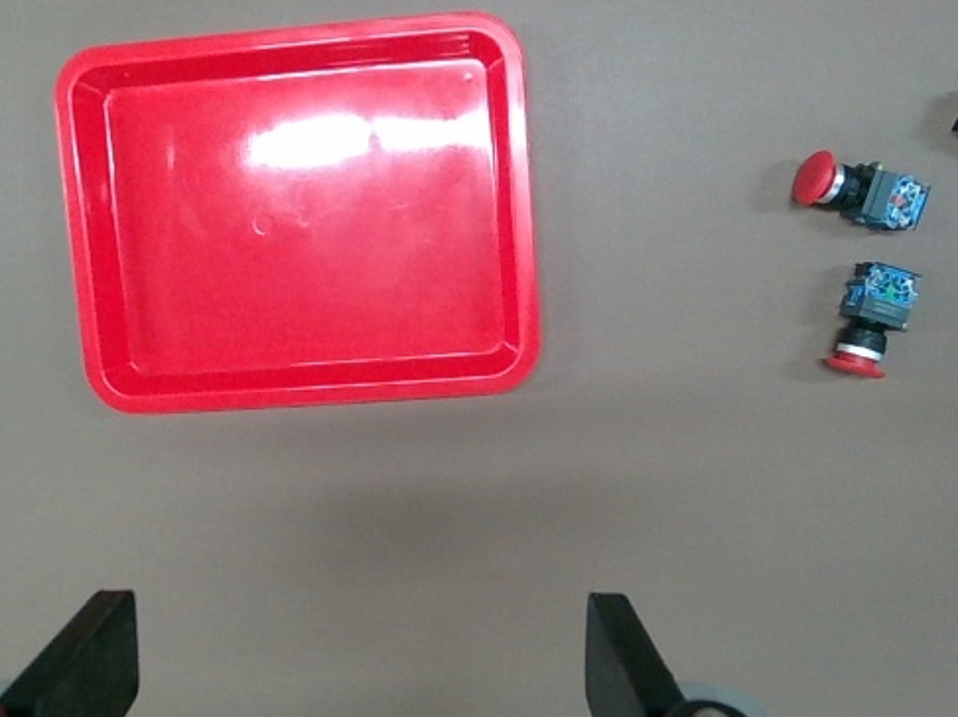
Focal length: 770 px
How much is the width of the red tray located at 298,199?
A. 32.9 cm
B. 15.7 cm
A. 32.9 cm

What's the range from the camera to the red tray located at 298,199?
A. 56.4 cm
B. 38.5 cm
C. 26.3 cm
D. 17.9 cm
A. 56.4 cm

